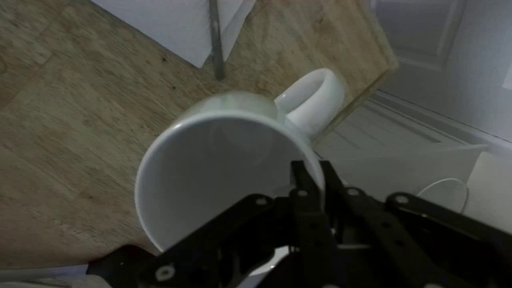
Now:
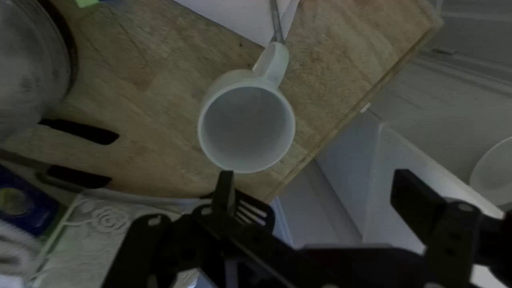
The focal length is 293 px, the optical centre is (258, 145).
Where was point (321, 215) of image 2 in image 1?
hidden
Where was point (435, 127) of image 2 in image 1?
[372, 170]
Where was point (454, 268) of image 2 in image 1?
on the gripper
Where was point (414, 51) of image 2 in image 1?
[368, 93]
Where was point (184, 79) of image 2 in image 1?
[71, 97]
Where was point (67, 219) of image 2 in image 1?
out of view
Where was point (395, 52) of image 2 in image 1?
[350, 92]
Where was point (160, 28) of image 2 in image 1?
[33, 17]
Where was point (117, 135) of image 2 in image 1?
out of view
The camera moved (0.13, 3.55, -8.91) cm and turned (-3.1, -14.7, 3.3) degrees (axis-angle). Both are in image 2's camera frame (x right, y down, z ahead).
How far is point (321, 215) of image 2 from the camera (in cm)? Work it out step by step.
Same point in image 1: hidden, so can't triangulate
Depth ≈ 77.3 cm
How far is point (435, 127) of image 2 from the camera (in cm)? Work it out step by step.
Same point in image 1: (372, 170)
Lens distortion: small
With the camera's turn undone = (372, 170) rotated by (3.1, 14.7, -3.3) degrees = (471, 147)
Disparity in x = 471 - 435 = 36 px
Pixels from centre = 471 - 258 = 213 px
Depth = (focal length · move right - pixels from centre · move ahead) / disparity = (293 · 0.13 - 213 · (-8.91)) / 36 = (38.09 - (-1897.83)) / 36 = 1935.92 / 36 = 53.8 cm
